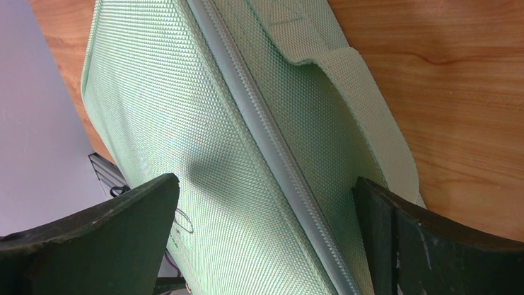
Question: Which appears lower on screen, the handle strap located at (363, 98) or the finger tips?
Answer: the finger tips

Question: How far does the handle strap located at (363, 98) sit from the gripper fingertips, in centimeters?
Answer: 6.1

